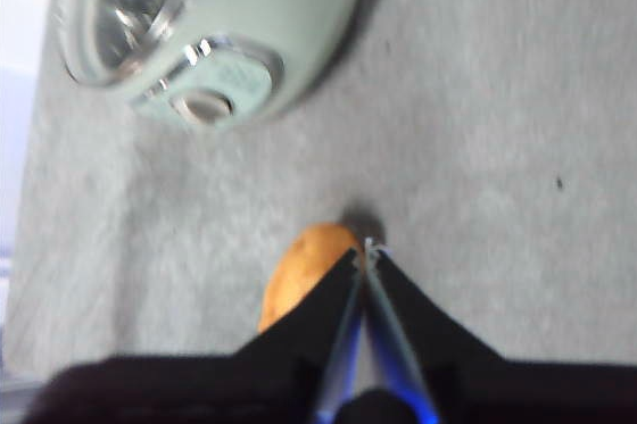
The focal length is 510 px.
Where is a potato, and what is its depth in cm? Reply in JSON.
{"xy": [302, 269], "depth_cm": 32.1}
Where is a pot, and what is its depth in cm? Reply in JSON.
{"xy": [225, 2], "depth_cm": 31.6}
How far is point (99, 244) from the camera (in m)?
0.629
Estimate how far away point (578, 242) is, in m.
0.267
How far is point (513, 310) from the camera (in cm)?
28.3
